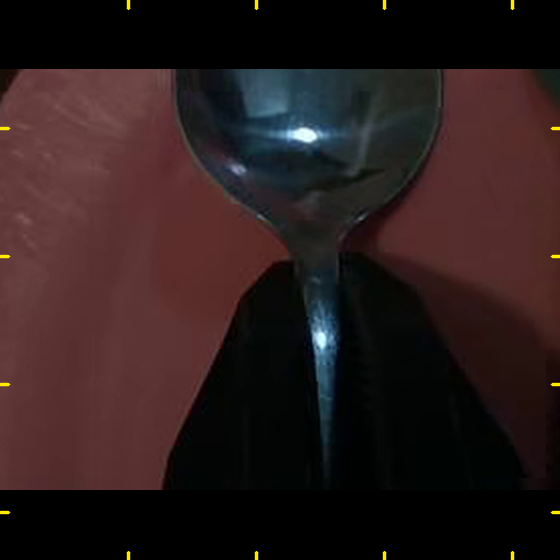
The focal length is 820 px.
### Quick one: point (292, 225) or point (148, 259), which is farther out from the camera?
Point (148, 259)

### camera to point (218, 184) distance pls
0.114 m

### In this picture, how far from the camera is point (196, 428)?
0.080 m

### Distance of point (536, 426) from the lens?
0.093 m

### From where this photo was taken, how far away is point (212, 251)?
0.122 m

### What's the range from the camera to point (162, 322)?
0.130 m

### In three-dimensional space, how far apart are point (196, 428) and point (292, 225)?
0.036 m

